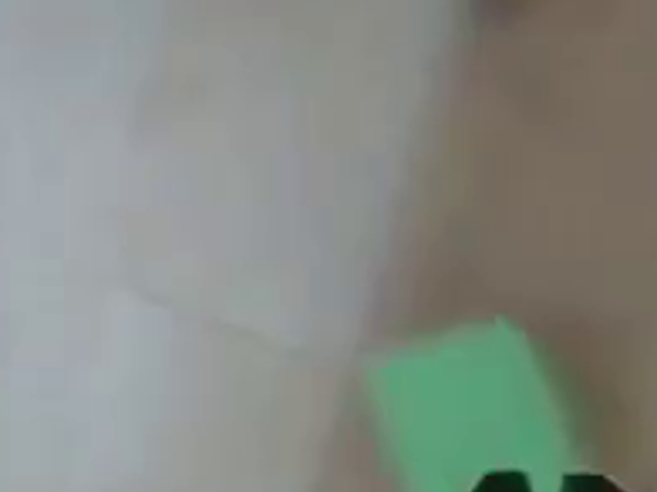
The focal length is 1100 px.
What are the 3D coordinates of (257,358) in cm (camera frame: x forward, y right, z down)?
(15.0, -0.9, 1.6)

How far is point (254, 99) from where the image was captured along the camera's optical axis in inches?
5.95

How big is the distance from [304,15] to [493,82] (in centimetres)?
2.8

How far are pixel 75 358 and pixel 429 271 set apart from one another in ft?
0.184

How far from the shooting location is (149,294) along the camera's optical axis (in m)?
0.157

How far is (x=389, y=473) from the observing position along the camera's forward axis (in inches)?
5.59

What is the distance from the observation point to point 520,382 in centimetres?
13.4

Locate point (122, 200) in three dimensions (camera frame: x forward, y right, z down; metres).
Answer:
(0.159, -0.029, -0.006)

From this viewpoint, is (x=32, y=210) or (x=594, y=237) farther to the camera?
(x=32, y=210)

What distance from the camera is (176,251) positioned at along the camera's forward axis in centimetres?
15.6

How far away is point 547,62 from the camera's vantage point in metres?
0.135

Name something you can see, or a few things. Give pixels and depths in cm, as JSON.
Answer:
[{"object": "green stick", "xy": [476, 416], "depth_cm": 13.5}]

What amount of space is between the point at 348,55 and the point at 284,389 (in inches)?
1.77

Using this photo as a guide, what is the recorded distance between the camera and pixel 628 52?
0.430 feet

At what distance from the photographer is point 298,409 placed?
0.148 m

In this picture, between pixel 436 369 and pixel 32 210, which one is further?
pixel 32 210

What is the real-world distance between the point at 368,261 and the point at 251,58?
3.2 centimetres
